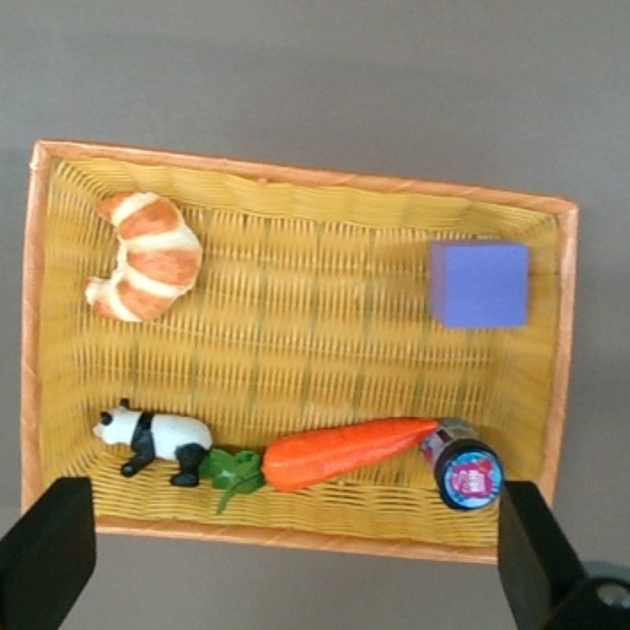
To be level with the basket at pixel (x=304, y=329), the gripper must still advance 15.5 inches.
